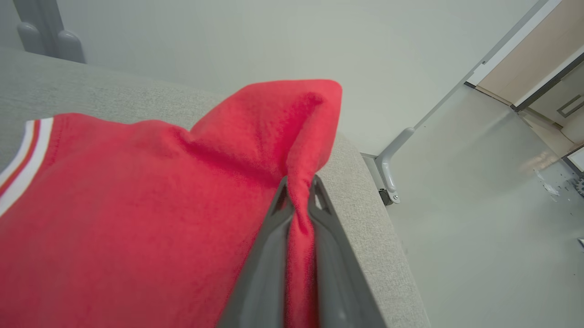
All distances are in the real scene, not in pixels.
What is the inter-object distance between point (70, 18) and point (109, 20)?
0.246 feet

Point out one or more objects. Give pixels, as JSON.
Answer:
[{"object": "red garment", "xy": [136, 218]}, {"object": "pale floor", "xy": [479, 237]}]

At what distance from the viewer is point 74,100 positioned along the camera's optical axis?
0.20 meters

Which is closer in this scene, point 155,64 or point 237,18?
point 237,18

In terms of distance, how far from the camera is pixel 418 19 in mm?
499

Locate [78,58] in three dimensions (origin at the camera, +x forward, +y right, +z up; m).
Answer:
(0.477, -0.474, 0.232)

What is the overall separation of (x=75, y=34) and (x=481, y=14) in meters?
0.89

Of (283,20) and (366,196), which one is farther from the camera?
(283,20)

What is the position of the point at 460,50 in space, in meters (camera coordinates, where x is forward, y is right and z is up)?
(0.567, 0.435, 0.291)

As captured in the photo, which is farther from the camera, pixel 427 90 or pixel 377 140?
pixel 377 140

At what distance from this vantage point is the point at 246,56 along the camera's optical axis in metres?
0.52

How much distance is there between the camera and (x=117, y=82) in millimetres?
238

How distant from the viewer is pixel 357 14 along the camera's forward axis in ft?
1.57

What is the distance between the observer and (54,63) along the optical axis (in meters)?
0.22

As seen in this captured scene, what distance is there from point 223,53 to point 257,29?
0.315ft

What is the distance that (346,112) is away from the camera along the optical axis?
68.3 centimetres

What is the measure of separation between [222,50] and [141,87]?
1.019ft

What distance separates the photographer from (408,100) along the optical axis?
0.68 metres
